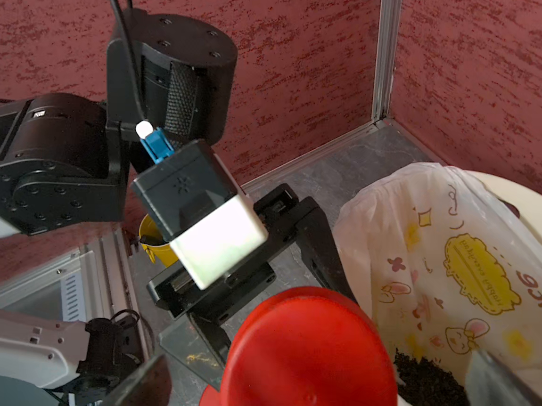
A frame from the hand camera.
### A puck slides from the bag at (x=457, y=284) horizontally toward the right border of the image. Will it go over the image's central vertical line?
No

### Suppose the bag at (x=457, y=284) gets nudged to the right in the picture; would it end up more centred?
No

